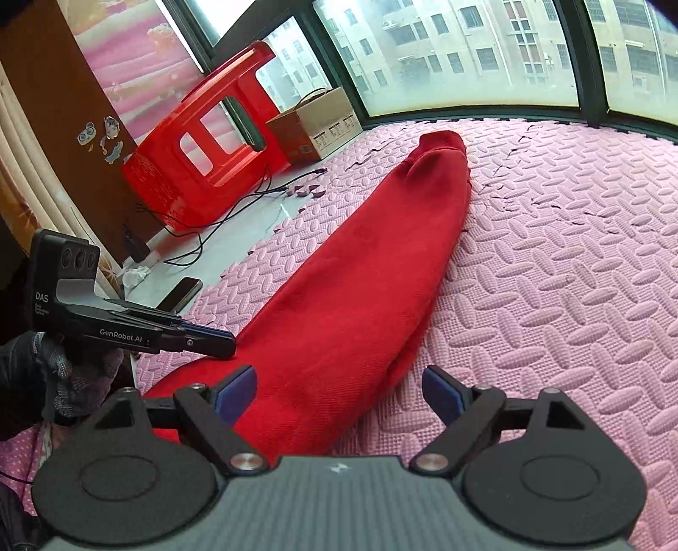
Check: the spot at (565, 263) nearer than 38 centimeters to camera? Yes.
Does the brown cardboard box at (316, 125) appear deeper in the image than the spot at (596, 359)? Yes.
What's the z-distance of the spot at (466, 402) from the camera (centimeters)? Approximately 9.1 centimeters.
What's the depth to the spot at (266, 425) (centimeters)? Approximately 15.9 centimeters.
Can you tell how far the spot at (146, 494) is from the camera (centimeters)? Approximately 4.0 centimeters.
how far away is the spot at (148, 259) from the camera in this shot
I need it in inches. Approximately 28.2 inches.
